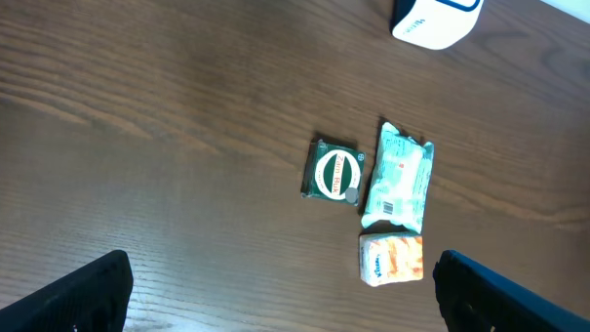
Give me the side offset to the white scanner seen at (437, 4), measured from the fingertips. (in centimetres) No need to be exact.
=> 18 to the right
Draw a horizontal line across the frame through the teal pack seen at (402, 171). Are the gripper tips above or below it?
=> below
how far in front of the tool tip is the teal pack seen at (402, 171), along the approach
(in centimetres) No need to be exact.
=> 26
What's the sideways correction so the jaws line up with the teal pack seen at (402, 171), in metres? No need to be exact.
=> 0.14 to the right
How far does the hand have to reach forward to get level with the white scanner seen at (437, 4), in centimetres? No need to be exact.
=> 33
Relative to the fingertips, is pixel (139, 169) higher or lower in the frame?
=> higher
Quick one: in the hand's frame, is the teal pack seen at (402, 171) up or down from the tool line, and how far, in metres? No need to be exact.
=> 0.11 down
